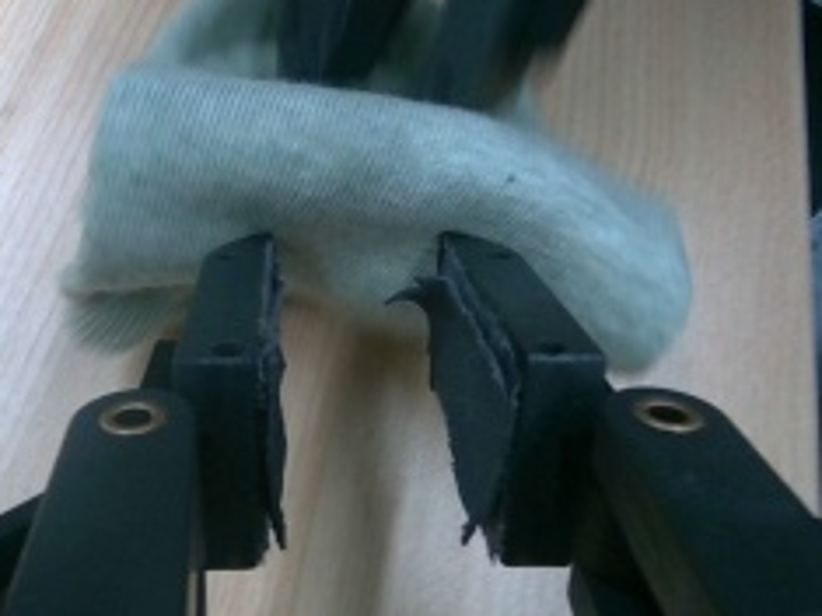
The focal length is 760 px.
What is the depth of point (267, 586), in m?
0.121
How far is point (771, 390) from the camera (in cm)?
13.5
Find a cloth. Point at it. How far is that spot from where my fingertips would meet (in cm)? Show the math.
Where the fingertips would meet: pixel (338, 278), depth ≈ 10.8 cm
Cloth: pixel (239, 152), depth ≈ 8.5 cm
Forward = object depth - fingertip depth = 8.5 - 10.8 = -2.3 cm
Right of the fingertips ≈ -1.2 cm
Down from the fingertips ≈ -1.3 cm
Straight-line distance = sqrt(forward^2 + right^2 + down^2) = sqrt((-2.3)^2 + (-1.2)^2 + (-1.3)^2) = 2.9 cm
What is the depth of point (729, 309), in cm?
14.0
